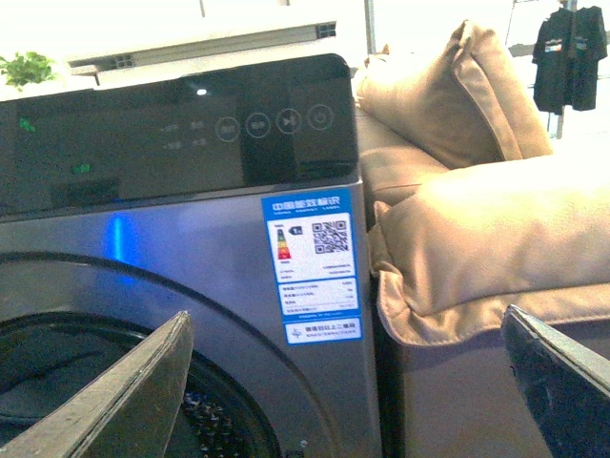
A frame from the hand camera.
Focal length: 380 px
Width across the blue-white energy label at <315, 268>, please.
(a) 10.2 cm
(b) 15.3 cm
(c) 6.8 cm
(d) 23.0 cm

(c) 6.8 cm

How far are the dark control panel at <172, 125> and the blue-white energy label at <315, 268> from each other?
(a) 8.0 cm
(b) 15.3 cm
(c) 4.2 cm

(b) 15.3 cm

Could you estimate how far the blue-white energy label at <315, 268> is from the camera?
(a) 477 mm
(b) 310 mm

(b) 310 mm

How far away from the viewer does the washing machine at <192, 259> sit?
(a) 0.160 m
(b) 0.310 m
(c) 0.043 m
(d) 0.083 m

(b) 0.310 m

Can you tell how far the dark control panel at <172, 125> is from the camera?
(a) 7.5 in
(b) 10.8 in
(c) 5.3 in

(b) 10.8 in

